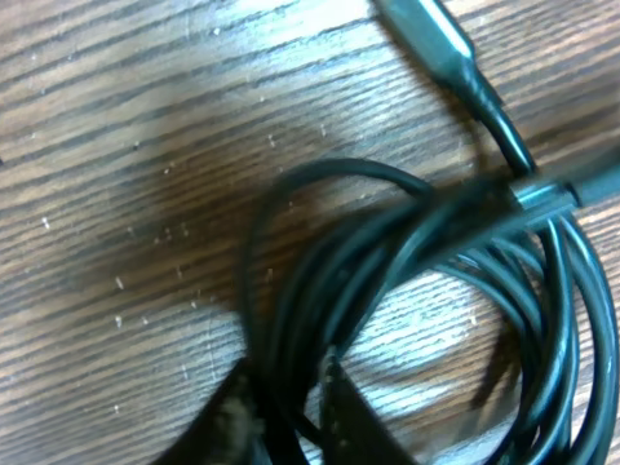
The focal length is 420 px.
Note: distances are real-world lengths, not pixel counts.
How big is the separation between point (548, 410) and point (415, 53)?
100 mm

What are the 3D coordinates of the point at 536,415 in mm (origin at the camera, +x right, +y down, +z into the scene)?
(61, 49, 114)

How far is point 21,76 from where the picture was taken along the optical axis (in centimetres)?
9.3

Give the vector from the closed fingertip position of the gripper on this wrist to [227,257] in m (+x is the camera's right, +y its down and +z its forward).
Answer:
(-0.017, -0.027, 0.015)

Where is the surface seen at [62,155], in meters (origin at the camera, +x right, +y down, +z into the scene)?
(-0.059, -0.018, 0.098)

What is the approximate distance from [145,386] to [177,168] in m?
0.06

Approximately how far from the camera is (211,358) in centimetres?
11.6

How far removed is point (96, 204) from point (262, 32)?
0.190 feet

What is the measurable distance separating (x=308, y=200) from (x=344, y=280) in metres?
0.02

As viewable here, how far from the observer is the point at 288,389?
0.11 metres

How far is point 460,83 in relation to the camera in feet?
0.34

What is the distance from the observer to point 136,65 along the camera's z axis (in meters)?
0.10

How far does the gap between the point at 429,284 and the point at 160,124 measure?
0.08m

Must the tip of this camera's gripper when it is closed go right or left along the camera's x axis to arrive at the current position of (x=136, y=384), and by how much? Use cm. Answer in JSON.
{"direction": "left", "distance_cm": 4.4}

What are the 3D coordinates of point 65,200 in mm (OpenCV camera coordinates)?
(-60, -8, 101)

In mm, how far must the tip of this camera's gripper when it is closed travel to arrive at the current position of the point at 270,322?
20

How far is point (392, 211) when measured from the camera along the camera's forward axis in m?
0.11

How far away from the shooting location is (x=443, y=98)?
0.347 ft

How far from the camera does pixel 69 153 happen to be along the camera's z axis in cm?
9.8

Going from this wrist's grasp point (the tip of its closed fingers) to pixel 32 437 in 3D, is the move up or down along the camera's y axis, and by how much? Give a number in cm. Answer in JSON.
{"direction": "down", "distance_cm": 2.5}

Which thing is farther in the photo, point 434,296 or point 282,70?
point 434,296

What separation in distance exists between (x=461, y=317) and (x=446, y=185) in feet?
0.13

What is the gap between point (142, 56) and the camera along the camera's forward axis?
9.5 cm
